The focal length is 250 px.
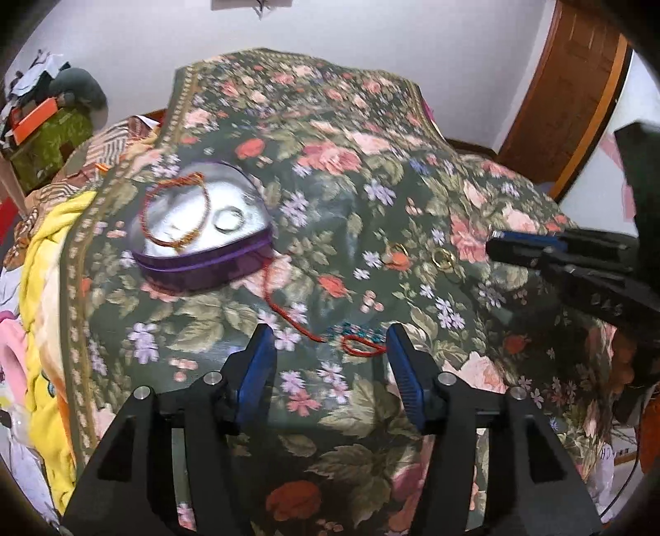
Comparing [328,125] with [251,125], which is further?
[251,125]

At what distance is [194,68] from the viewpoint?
0.40m

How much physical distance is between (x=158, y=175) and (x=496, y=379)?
1.110 ft

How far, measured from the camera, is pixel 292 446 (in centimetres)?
10.0

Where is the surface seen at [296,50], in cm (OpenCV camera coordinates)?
(-18.8, -116.2, 99.0)

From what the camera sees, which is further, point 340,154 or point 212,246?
point 340,154

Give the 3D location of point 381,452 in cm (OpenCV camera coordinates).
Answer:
(2.7, 9.9, 10.6)

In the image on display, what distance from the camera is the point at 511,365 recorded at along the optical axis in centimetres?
14.8

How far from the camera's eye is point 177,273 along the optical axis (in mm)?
130

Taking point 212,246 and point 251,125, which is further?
point 251,125

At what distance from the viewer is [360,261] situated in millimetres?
186

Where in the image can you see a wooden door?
(578, 103)

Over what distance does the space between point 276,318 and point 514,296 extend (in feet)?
0.65

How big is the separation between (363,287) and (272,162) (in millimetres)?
134

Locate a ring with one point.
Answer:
(229, 218)

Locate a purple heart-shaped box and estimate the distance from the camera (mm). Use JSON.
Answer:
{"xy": [198, 271], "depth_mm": 135}

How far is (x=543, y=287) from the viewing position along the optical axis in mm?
168

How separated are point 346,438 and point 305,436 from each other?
0.070 ft

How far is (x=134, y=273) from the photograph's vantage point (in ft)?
0.46

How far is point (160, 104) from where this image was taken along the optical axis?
0.98 metres

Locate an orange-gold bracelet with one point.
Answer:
[173, 215]
